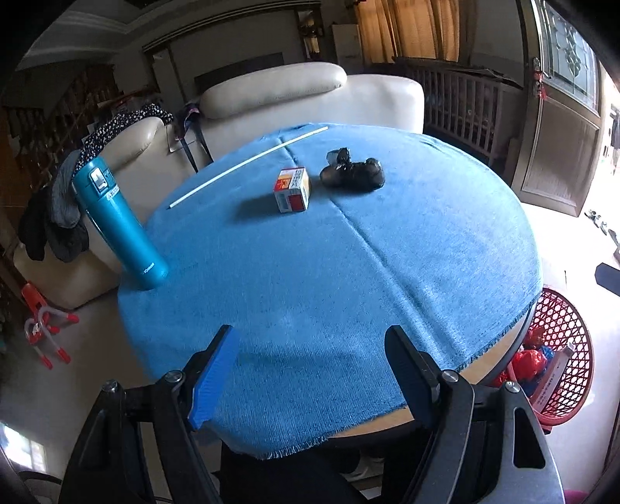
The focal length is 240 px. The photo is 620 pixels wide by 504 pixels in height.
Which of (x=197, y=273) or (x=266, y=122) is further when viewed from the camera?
(x=266, y=122)

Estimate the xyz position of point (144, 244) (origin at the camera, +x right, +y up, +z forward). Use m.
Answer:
(-0.251, 0.034, 0.297)

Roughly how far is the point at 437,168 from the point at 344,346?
444mm

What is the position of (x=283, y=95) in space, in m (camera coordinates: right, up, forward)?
(-0.087, 0.567, 0.639)

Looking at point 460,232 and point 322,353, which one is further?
point 460,232

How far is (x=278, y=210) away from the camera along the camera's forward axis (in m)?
0.407

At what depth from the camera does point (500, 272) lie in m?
0.245

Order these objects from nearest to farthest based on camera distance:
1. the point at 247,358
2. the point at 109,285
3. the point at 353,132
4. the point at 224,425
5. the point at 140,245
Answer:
the point at 224,425 < the point at 247,358 < the point at 140,245 < the point at 353,132 < the point at 109,285

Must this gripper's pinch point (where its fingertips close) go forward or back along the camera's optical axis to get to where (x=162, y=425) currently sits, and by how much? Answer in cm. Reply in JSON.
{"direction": "back", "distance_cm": 8.2}

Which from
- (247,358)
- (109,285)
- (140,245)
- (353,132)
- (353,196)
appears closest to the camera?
(247,358)

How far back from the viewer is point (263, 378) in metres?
0.215

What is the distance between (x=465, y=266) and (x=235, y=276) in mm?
312

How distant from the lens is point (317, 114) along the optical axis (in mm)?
726

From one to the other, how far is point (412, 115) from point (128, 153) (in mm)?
1119

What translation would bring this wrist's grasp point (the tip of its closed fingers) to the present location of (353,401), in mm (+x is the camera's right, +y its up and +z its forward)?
(40, -88, 58)

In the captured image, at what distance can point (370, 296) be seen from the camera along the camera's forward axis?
26.2 cm

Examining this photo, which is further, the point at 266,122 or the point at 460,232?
the point at 266,122

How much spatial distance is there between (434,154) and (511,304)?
0.443 metres

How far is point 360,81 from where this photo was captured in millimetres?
681

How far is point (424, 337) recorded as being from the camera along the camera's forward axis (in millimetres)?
217

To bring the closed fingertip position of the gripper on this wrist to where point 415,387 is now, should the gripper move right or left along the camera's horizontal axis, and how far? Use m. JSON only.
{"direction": "right", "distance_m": 0.040}

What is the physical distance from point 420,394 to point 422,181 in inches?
17.35

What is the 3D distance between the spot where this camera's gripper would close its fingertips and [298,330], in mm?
123

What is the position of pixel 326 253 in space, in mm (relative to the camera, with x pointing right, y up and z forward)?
(23, 17, 318)

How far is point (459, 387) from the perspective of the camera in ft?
0.207

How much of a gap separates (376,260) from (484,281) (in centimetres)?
15.0

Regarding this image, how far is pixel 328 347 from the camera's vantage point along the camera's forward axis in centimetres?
22.9
